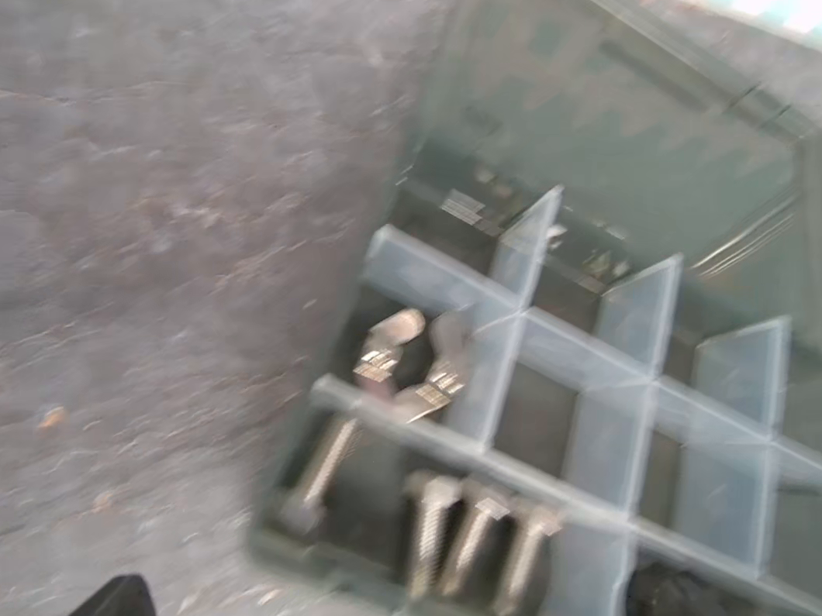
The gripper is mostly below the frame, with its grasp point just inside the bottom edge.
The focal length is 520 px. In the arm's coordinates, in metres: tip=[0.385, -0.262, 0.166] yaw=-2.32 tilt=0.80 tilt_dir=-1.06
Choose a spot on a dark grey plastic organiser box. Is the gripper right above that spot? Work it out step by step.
Dark grey plastic organiser box: at (673, 160)
Going straight down, the gripper lands at: (290, 532)
Gap right in the picture ≈ 0.252 m
Gap up in the picture ≈ 0.219 m
Picture right, in the arm's axes = (cos(yaw), sin(yaw)) = (cos(-2.32), sin(-2.32)) = (-0.681, -0.732)
Picture up, in the arm's axes = (-sin(yaw), cos(yaw)) = (0.732, -0.681)
Move = gap right × picture right + gap up × picture up = 0.252 × (-0.681, -0.732) + 0.219 × (0.732, -0.681) = (-0.011, -0.334) m
Goal = tip + move = (0.385, -0.262) + (-0.011, -0.334) = (0.374, -0.596) m
Distance to move = √((-0.011)² + (-0.334)²) = 0.334 m
Lined up (within 0.02 m)? 0.334 ≥ 0.02, so no
